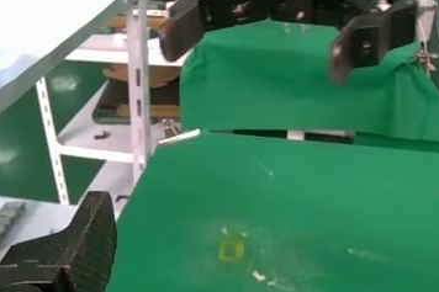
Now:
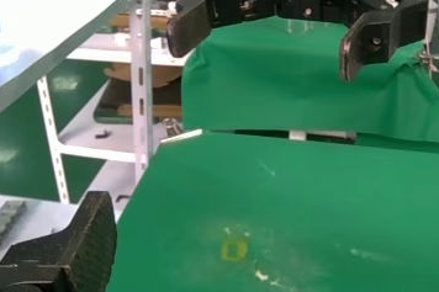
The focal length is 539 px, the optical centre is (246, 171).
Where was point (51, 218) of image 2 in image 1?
[50, 219]
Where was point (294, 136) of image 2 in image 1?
[292, 135]
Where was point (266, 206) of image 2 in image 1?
[264, 206]
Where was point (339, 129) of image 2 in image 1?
[338, 129]
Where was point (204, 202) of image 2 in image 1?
[201, 203]
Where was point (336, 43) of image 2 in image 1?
[327, 46]
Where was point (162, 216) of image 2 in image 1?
[160, 217]
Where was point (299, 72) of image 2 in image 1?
[296, 71]
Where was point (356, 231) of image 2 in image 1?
[354, 230]
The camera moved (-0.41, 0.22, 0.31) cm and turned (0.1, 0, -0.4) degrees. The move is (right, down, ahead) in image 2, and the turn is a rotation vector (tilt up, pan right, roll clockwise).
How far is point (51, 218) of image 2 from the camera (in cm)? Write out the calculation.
Match in image 1: (50, 219)
Lens distortion: small
With the camera's turn undone = (50, 219) rotated by (-0.1, 0, 0.4) degrees = (50, 219)
Shift in x = 50 − 51 = -1 px, too small to triangulate
Estimated depth ≈ 87.9 cm
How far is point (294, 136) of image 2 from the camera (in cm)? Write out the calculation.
Match in image 1: (292, 135)
Lens distortion: small
With the camera's turn undone = (292, 135) rotated by (-0.1, 0, 0.4) degrees = (292, 136)
Shift in x = 292 − 294 = -2 px, too small to triangulate
Estimated depth ≈ 141.1 cm
